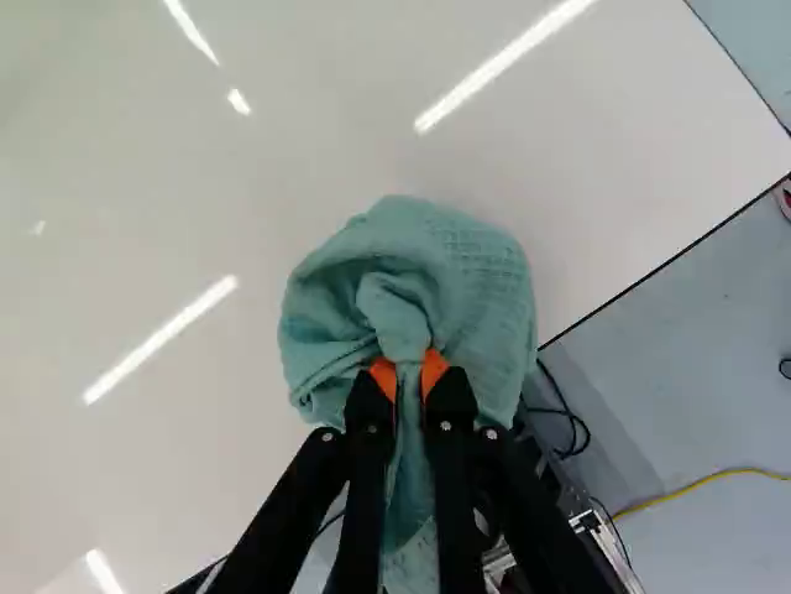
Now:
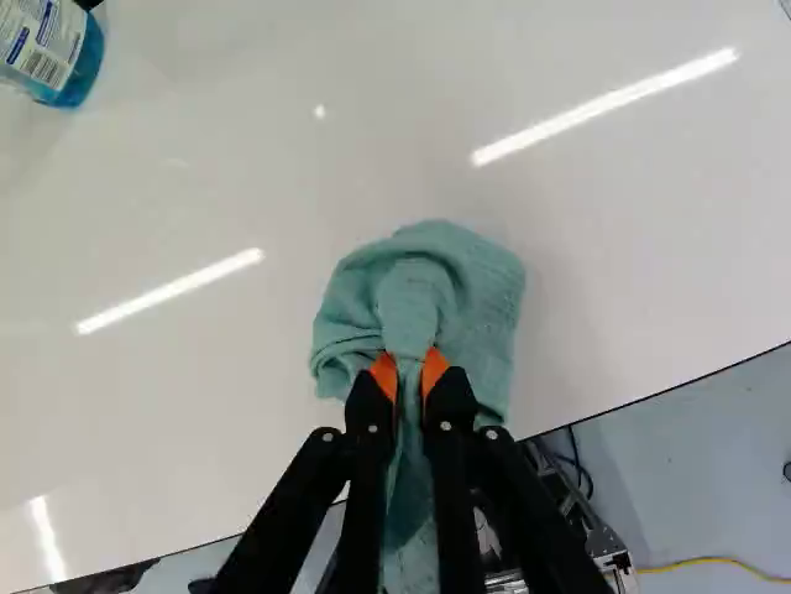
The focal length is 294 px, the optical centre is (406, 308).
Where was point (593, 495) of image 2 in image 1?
[591, 442]
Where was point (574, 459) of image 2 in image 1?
[563, 409]
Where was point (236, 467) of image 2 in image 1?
[117, 544]
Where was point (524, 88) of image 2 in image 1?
[271, 58]
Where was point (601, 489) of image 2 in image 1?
[597, 432]
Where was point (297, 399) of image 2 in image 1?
[145, 467]
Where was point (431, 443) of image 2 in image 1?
on the gripper
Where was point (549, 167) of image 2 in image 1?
[320, 144]
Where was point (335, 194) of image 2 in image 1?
[114, 239]
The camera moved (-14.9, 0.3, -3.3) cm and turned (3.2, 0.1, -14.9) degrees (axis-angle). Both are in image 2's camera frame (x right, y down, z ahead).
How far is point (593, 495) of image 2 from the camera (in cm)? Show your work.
Match in image 1: (591, 442)
Lens distortion: small
Corrected for the turn = (591, 442) rotated by (-3.2, -0.1, 14.9) degrees = (552, 507)
Disparity in x = 552 − 593 = -41 px
Pixels from centre = 552 − 406 = 146 px
Depth = (focal length × move right − pixels from centre × move ahead) / disparity = (294 × (-14.9) − 146 × (-3.3)) / (-41) = (-4380.6 − (-481.8)) / (-41) = -3898.8 / (-41) = 95.1 cm
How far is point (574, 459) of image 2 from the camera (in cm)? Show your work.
Match in image 1: (563, 409)
Lens distortion: small
Corrected for the turn = (563, 409) rotated by (-3.2, -0.1, 14.9) degrees = (532, 466)
Disparity in x = 532 − 574 = -42 px
Pixels from centre = 532 − 406 = 126 px
Depth = (focal length × move right − pixels from centre × move ahead) / disparity = (294 × (-14.9) − 126 × (-3.3)) / (-42) = (-4380.6 − (-415.8)) / (-42) = -3964.8 / (-42) = 94.4 cm
